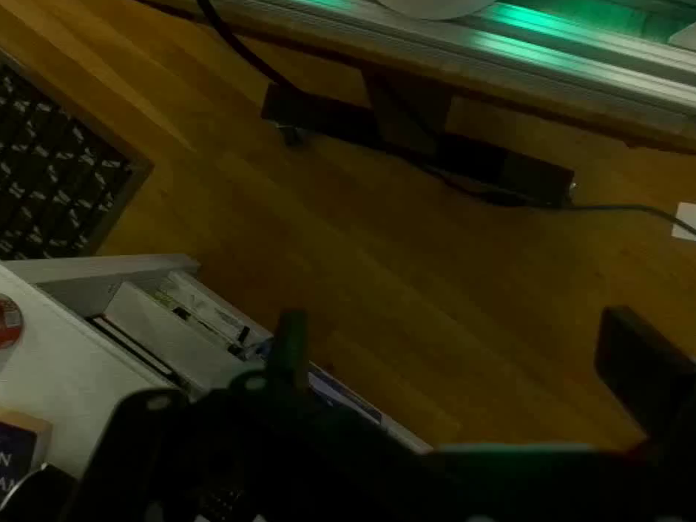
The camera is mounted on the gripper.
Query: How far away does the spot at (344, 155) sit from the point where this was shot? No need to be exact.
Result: Depth: 119 centimeters.
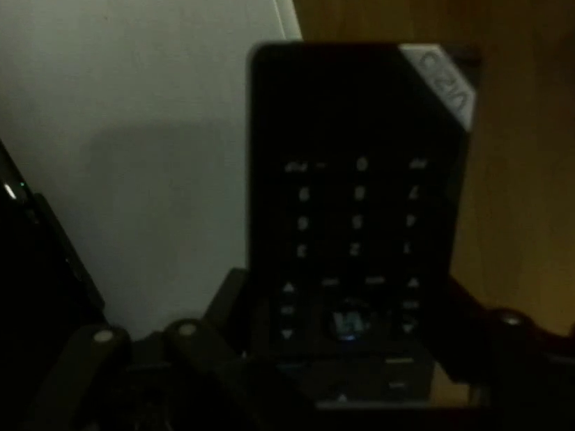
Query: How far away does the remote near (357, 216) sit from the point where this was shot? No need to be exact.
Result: Depth: 14 centimeters.
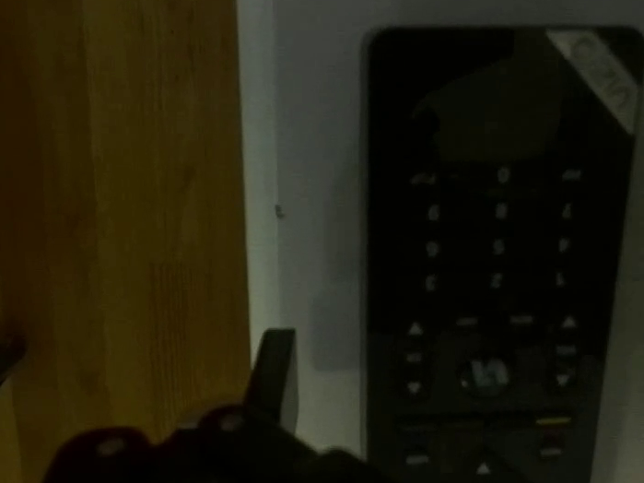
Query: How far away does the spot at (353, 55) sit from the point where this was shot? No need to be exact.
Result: Depth: 14 centimeters.
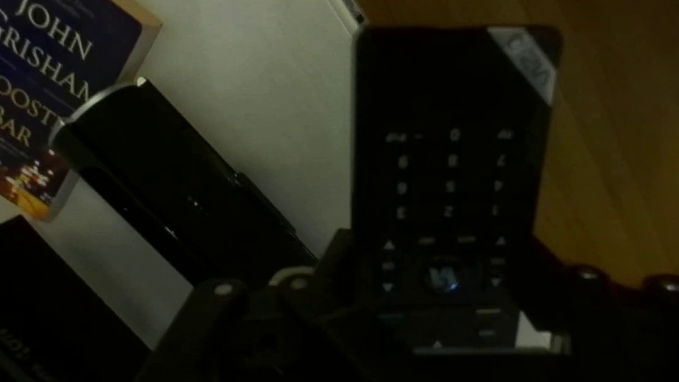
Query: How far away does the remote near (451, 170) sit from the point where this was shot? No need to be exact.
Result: Depth: 14 centimeters.
